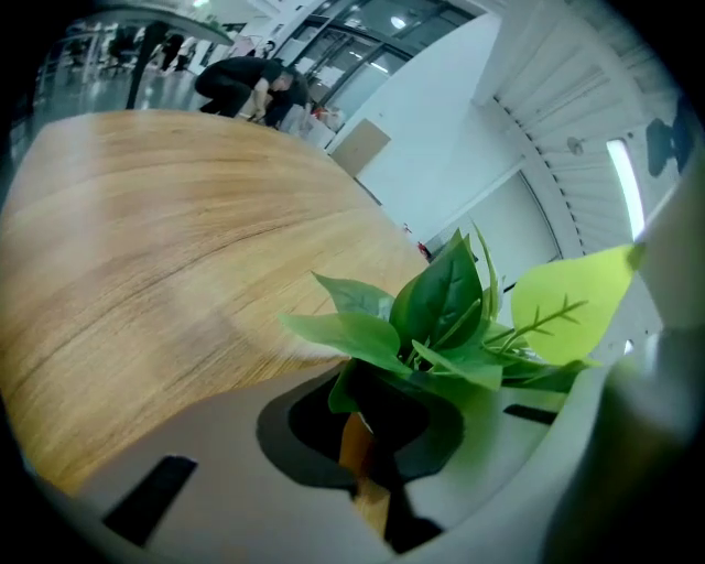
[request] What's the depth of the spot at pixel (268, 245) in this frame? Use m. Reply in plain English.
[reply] About 0.195 m.
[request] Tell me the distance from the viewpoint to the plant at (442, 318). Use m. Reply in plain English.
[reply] It's roughly 0.102 m from the lens.
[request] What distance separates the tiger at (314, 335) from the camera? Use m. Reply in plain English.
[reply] This photo doesn't show any tiger.
